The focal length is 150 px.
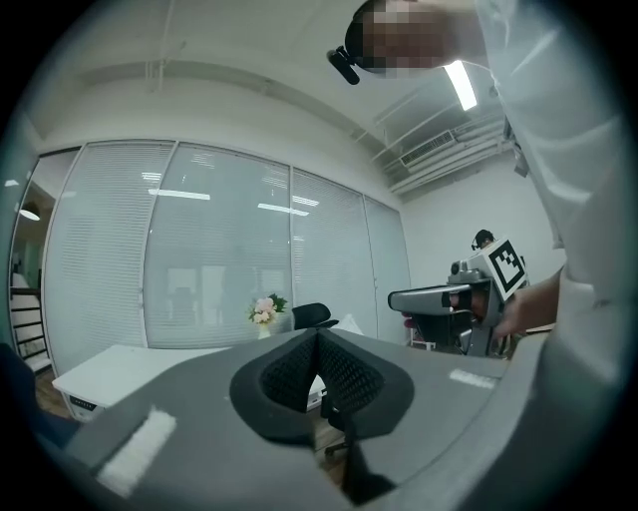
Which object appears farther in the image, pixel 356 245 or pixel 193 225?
pixel 356 245

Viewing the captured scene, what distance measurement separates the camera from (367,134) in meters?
2.023

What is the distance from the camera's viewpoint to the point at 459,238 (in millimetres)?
1841

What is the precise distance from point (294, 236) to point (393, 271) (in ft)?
4.982

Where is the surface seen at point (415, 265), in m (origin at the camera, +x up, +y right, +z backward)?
(-0.186, 1.613, -2.277)

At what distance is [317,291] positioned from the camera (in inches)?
50.15

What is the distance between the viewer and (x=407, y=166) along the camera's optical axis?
6.527ft

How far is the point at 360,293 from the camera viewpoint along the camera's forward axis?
1.553m

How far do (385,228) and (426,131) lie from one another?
188.3cm

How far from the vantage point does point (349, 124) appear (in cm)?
192.8

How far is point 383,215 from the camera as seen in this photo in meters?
2.130

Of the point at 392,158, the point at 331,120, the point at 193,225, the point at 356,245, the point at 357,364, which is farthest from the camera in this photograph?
the point at 392,158

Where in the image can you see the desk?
(121,367)

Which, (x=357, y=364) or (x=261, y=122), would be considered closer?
(x=357, y=364)

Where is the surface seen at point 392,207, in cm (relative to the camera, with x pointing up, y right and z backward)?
(81.5, 124.3, -235.2)

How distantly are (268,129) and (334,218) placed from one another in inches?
47.58

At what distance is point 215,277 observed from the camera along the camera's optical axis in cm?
88.0

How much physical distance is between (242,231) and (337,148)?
69.01 inches
